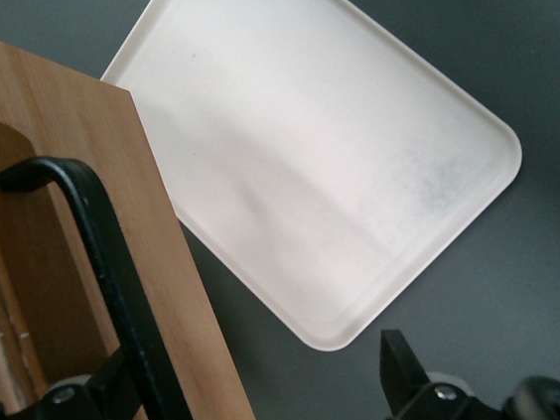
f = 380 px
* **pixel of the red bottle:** no red bottle in this image
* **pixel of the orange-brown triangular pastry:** no orange-brown triangular pastry in view
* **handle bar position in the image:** 104,264
